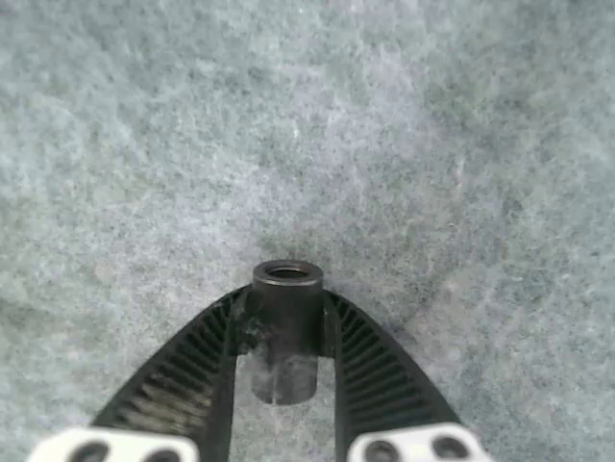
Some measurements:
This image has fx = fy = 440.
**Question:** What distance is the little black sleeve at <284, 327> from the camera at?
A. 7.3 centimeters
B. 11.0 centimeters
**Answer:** B

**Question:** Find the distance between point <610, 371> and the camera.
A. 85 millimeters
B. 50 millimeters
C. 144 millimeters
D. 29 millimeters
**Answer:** C

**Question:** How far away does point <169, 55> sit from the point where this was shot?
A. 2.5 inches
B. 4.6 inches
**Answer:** B

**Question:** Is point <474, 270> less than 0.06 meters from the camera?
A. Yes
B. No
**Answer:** B

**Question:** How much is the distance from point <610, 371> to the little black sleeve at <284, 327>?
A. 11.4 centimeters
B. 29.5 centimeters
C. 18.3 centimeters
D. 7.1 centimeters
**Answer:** A

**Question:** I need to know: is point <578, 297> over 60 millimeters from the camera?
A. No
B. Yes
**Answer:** B

